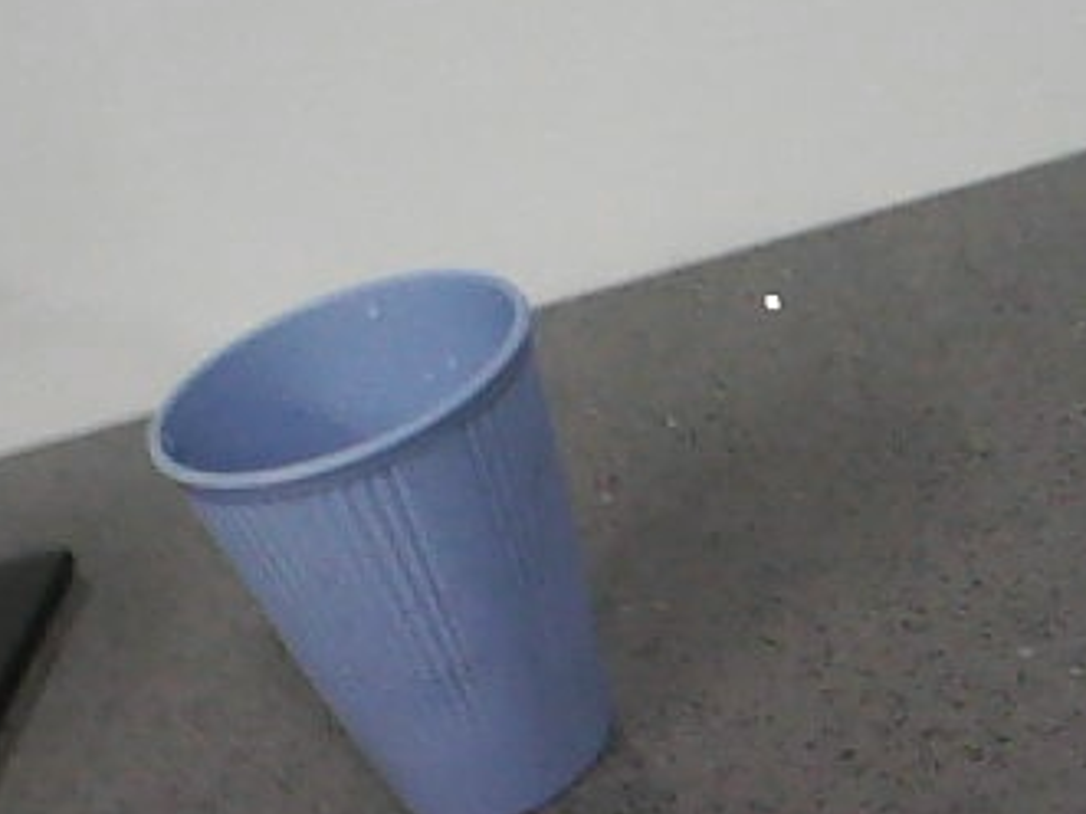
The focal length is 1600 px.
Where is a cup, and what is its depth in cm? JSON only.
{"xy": [365, 457], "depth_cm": 29.1}
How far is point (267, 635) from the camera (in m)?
0.46
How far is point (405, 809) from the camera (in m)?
0.37
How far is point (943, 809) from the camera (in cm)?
32.1
